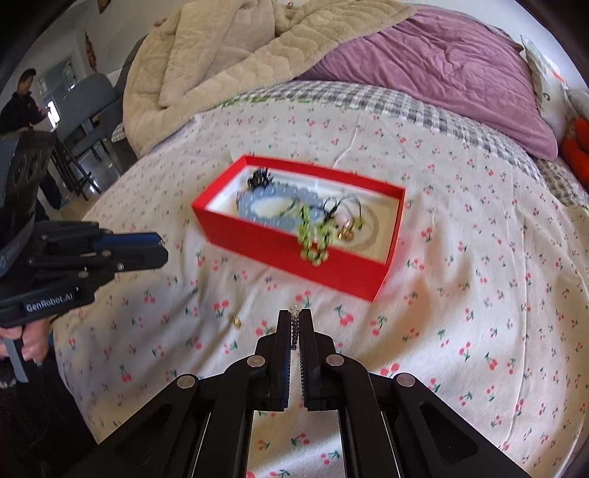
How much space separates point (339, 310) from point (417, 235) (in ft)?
0.387

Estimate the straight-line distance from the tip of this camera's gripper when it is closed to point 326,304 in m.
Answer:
0.060

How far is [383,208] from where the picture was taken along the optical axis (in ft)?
0.633

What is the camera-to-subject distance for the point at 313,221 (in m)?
0.177

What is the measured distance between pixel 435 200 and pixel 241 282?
9.36 inches

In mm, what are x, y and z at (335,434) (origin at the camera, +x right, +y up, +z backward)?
(26, -116, -116)

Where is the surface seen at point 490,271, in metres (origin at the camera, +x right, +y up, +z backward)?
(0.210, -0.013, -0.178)

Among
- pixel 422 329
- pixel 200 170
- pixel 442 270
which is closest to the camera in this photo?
pixel 422 329

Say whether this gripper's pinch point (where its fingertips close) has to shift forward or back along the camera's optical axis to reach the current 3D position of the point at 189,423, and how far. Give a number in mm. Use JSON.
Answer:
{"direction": "back", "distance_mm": 82}

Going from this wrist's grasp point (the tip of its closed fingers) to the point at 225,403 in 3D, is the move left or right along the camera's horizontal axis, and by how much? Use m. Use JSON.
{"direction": "left", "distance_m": 0.021}

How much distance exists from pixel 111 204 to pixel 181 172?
0.613 ft

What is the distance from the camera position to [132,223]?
277 millimetres

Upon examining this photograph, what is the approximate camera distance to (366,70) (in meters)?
0.411

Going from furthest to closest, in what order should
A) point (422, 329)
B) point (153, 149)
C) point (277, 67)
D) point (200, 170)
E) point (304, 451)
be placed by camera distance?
point (153, 149), point (277, 67), point (200, 170), point (422, 329), point (304, 451)

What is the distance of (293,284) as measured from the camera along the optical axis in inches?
7.73

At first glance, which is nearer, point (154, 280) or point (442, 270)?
point (442, 270)

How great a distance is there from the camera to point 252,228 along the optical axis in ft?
0.571

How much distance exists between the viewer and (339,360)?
2.95 inches

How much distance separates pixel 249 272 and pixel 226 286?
0.082 ft

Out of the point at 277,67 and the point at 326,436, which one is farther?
the point at 277,67

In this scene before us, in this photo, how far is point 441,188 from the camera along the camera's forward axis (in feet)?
0.763

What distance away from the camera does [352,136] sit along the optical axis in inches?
12.67

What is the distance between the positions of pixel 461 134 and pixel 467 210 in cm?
19.5

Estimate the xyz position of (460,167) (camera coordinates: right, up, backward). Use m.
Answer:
(0.254, 0.140, -0.261)

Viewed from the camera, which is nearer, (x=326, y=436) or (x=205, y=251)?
(x=326, y=436)

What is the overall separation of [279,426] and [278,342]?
0.096 m

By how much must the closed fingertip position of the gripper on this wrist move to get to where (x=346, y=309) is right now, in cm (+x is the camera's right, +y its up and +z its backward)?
(4.1, -0.5, -5.1)
